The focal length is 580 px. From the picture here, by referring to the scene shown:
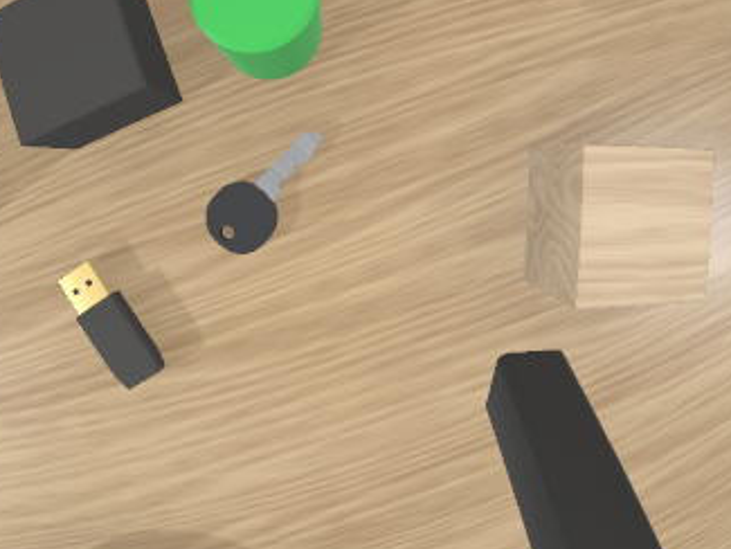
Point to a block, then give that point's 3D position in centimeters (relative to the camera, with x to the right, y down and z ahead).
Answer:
(79, 57), at (-6.6, -4.9, 11.6)

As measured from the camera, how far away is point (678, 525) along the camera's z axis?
0.194 metres

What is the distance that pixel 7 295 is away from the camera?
0.161 m

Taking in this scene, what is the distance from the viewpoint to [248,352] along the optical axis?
6.65 inches

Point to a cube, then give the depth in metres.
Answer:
(619, 223), 0.129 metres

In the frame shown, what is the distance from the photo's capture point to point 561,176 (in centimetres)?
14.0

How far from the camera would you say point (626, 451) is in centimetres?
18.5

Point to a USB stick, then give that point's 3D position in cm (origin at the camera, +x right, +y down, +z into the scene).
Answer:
(111, 327), at (-7.3, 1.7, 15.7)

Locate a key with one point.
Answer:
[255, 201]

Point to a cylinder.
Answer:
[259, 3]

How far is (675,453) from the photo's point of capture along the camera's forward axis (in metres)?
0.187

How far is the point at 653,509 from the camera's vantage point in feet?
0.627
